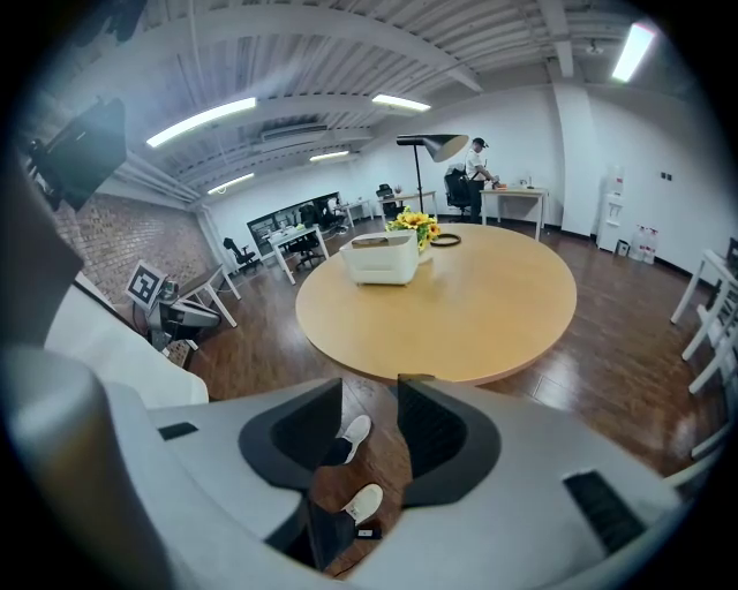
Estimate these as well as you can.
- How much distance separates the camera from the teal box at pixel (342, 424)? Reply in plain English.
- I can't see the teal box here.
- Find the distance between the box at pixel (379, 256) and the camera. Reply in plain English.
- Looks like 446 mm.
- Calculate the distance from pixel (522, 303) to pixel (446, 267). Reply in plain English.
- 249 mm or so.
